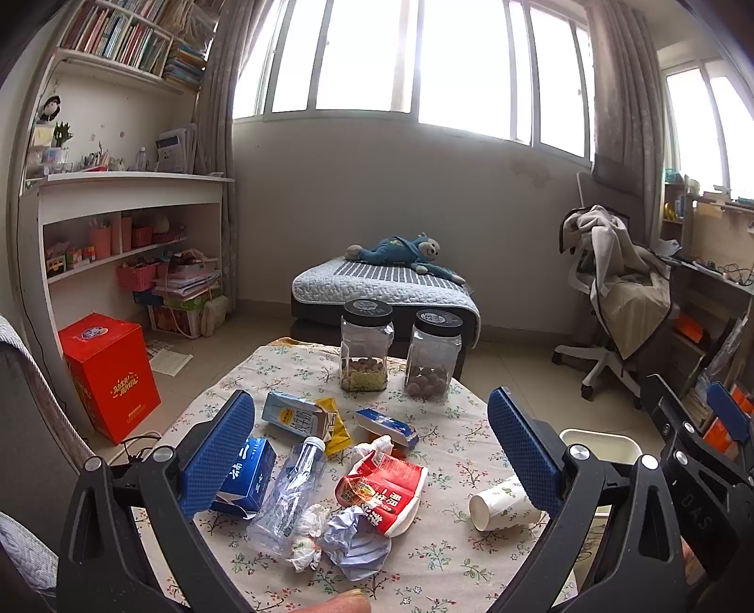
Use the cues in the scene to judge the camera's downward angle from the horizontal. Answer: About 19 degrees
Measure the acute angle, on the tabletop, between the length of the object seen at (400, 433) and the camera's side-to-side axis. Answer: About 32 degrees
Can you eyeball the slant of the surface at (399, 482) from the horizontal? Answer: About 7 degrees
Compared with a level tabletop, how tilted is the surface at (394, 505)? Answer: About 32 degrees
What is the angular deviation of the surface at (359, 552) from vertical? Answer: About 68 degrees
